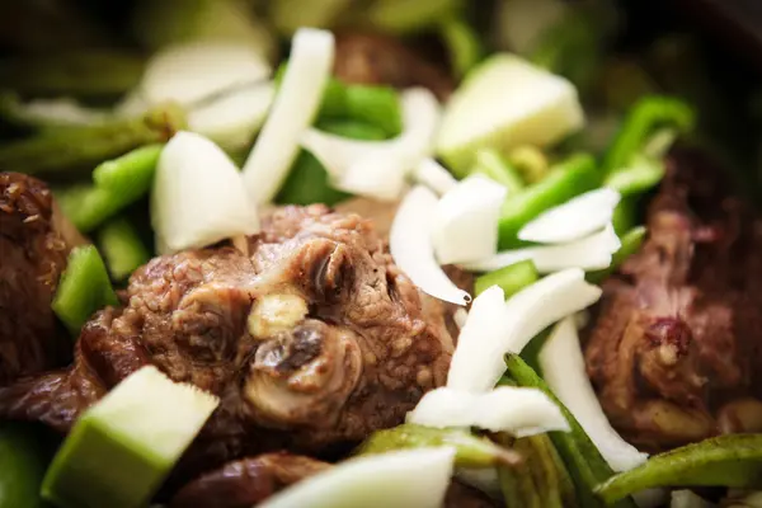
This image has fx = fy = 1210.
1. From where this photo was taken, how far away is the dark meat piece located at (386, 64)?
About 31.6 centimeters
2. Between the green pepper chunk located at (441, 437) and the diced zucchini located at (506, 111), what's closest to the camera?
The green pepper chunk
3. depth from camera for the chopped onion located at (290, 113)
About 27.3 centimeters
